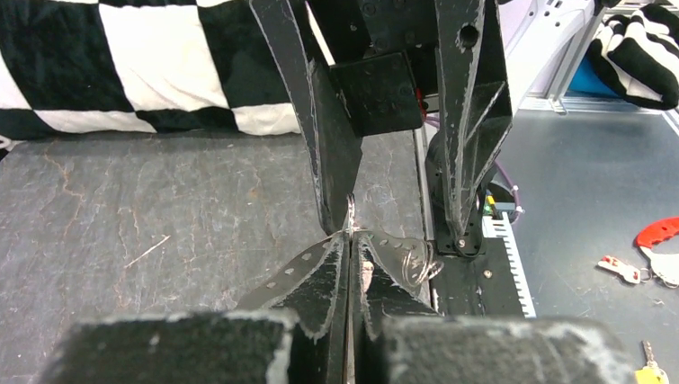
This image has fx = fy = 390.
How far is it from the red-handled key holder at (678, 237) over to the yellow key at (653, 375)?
24.1 centimetres

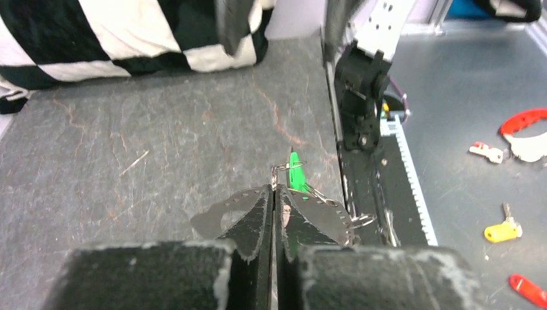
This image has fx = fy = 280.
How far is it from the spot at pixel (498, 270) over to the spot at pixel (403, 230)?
13.5 centimetres

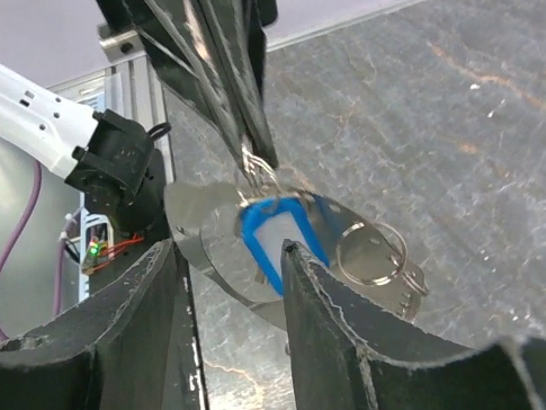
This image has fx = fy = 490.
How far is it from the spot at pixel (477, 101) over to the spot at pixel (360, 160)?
15.6 centimetres

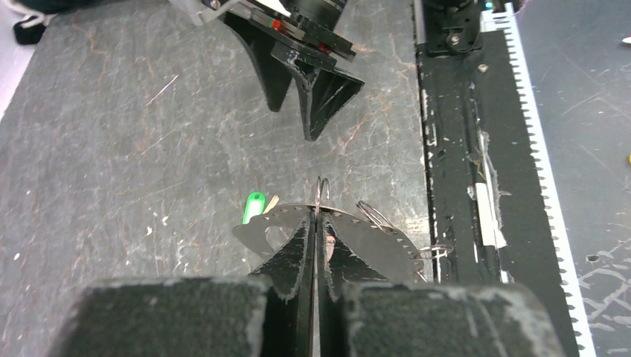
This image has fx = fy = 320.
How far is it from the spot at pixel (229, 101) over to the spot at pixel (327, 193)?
21.1 centimetres

